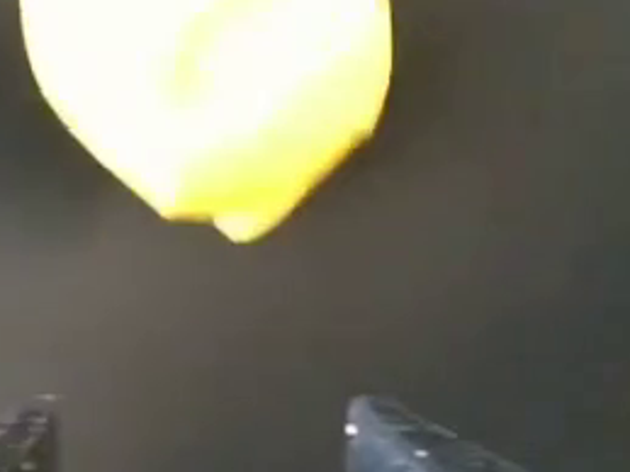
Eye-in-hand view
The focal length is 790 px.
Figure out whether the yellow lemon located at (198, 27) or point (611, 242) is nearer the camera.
yellow lemon located at (198, 27)
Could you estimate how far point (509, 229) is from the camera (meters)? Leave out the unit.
0.165
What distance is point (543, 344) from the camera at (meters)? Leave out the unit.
0.177
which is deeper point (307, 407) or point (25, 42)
point (307, 407)
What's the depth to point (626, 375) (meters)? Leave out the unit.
0.185
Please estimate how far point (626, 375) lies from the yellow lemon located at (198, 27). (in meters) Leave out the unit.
0.133
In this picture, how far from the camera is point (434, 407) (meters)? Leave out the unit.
0.177
